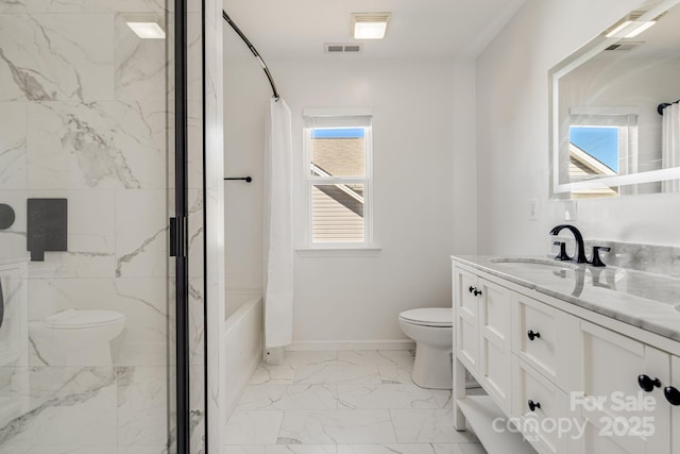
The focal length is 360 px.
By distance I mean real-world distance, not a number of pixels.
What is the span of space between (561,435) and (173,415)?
3.54 ft

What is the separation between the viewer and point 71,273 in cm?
74

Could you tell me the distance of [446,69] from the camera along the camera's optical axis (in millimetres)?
2973

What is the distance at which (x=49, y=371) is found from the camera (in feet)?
2.23

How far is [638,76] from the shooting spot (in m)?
1.35

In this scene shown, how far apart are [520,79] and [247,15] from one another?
1.79 m

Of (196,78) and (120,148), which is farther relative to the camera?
(196,78)

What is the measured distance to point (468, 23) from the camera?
8.07ft

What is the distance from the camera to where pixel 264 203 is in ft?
9.39

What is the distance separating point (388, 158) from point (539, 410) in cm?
222

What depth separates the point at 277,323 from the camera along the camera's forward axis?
8.76 ft

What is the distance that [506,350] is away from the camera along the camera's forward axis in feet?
4.17

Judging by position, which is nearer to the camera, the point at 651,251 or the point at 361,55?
the point at 651,251

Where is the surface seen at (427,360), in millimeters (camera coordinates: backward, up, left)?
(-2316, -863, -565)

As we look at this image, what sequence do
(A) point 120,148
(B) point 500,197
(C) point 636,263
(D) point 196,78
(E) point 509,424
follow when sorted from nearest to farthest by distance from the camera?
(A) point 120,148, (D) point 196,78, (C) point 636,263, (E) point 509,424, (B) point 500,197

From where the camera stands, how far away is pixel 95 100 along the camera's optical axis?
31.0 inches

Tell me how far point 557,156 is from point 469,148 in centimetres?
119

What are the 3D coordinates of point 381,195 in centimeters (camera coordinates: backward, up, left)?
(-299, 27, -35)

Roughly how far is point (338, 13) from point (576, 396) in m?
2.35

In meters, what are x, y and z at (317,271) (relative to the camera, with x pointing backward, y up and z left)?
(-3.00, -0.37, 0.19)

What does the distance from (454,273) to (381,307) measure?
4.04 feet

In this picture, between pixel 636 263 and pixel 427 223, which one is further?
pixel 427 223

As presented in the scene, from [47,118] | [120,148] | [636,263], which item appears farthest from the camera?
[636,263]
